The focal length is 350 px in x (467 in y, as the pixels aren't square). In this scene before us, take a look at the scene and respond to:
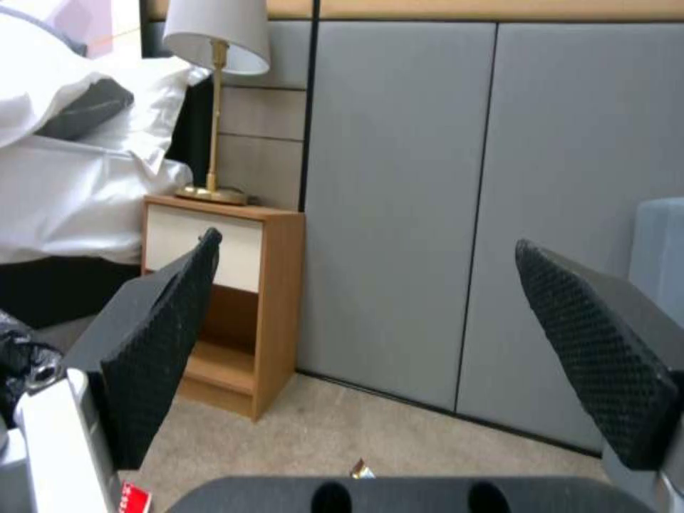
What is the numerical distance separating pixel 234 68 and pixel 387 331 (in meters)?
0.806

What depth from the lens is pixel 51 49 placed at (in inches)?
31.46

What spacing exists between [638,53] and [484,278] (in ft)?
1.892

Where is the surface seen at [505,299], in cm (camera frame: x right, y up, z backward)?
(47.7, -9.4, -102.0)

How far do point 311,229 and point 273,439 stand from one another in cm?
51.1

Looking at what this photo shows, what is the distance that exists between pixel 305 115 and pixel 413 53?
36.4 cm

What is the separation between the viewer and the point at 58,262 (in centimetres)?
78.7

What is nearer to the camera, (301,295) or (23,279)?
(23,279)

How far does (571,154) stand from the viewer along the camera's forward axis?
0.948 m

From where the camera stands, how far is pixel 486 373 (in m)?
1.051

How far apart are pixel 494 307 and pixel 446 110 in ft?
1.505

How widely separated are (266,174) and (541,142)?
843 millimetres

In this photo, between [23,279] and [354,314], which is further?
[354,314]

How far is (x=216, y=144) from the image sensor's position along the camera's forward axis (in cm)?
106.5

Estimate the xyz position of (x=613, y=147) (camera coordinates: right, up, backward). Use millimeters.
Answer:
(720, 218, -920)

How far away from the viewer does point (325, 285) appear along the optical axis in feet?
3.826

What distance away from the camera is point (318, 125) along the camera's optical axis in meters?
1.126

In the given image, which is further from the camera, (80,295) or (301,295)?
(301,295)

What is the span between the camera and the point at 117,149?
3.027 ft

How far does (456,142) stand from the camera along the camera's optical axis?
1023 millimetres

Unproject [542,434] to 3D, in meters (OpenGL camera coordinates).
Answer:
(0.590, -0.395, -1.022)
